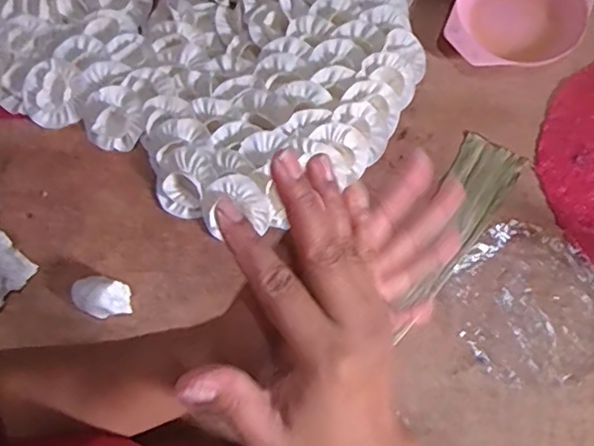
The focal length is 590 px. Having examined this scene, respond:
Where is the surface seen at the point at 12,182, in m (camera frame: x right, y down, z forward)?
(-0.313, -0.044, 0.645)

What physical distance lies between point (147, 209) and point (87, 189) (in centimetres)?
7.2

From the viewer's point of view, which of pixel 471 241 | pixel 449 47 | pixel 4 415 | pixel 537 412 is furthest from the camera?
pixel 449 47

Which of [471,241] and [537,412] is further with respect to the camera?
[471,241]

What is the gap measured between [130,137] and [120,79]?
0.070 m

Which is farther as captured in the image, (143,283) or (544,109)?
(544,109)

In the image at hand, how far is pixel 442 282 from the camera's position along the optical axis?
1.960ft

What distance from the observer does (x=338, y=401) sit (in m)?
0.267

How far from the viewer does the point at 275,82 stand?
652 mm

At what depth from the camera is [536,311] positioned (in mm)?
594

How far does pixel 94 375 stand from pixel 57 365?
3.3cm

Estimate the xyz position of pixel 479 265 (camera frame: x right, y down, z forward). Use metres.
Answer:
(0.186, 0.044, 0.603)

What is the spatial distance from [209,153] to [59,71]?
20.6 cm

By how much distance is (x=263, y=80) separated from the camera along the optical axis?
2.148ft

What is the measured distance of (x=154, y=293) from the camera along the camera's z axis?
0.609 meters

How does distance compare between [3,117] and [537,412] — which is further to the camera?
[3,117]

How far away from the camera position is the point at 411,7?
0.721m

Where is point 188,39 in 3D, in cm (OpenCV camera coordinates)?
(-12.5, -21.2, 67.8)

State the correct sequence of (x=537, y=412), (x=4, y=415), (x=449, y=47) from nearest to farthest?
(x=4, y=415)
(x=537, y=412)
(x=449, y=47)

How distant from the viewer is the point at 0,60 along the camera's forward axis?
2.232ft

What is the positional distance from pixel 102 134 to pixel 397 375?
0.409 meters

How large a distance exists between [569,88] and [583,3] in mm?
102

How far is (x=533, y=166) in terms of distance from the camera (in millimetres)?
652
